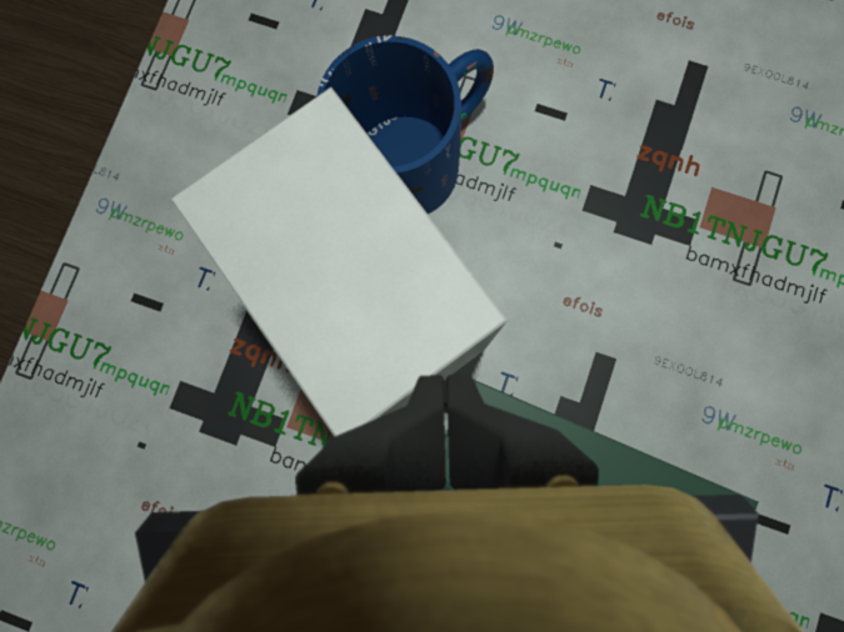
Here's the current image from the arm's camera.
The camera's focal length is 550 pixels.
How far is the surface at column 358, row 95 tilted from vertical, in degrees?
1°
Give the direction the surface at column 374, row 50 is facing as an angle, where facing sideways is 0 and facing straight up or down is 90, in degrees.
1°
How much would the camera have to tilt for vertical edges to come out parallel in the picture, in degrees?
82°
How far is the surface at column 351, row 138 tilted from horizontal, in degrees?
0°
